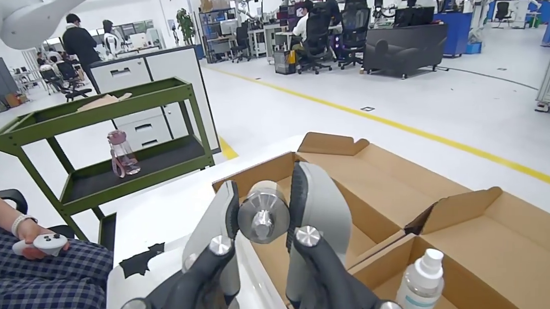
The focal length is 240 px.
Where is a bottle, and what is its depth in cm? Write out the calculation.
Location: (421, 289)
Endpoints: (401, 281), (440, 296)
Apparent size = √((440 − 401)² + (296 − 281)²) = 42 px
Physical size ≈ 4.2 cm
Depth = focal length × physical size ÷ apparent size = 240 × 4.2 ÷ 42 = 24.0 cm
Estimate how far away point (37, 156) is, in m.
2.815
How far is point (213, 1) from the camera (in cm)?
585.9
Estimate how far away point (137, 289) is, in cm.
36.5
